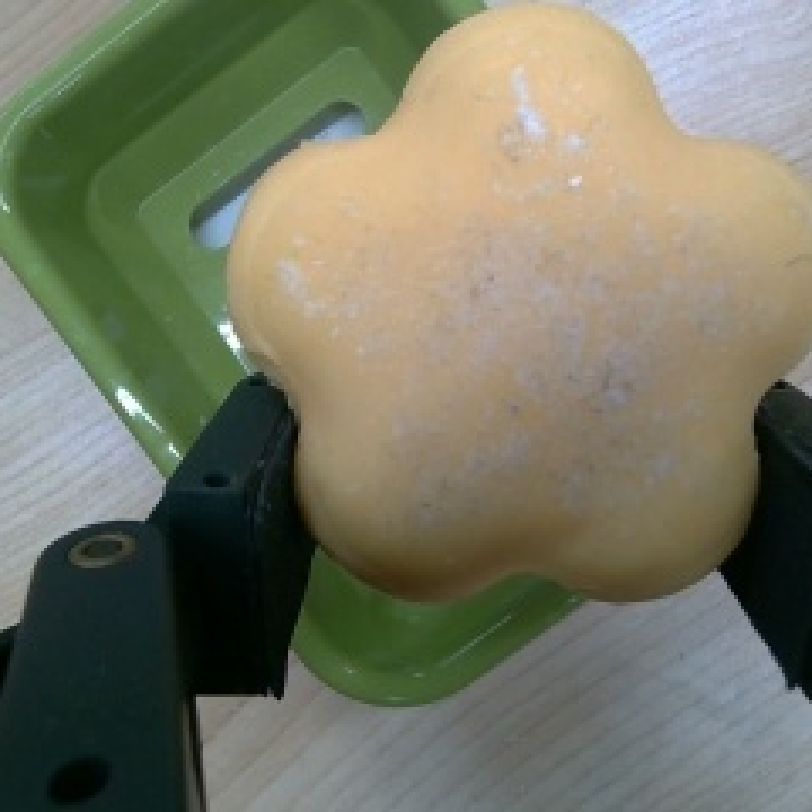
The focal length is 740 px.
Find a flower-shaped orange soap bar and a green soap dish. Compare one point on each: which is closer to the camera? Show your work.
Flower-shaped orange soap bar: pixel (536, 272), depth ≈ 7.4 cm
Green soap dish: pixel (130, 143), depth ≈ 14.3 cm
Compare the depths: 7.4 < 14.3
Closer: flower-shaped orange soap bar
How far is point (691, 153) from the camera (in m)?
0.077
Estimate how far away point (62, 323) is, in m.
0.124
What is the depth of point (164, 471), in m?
0.124
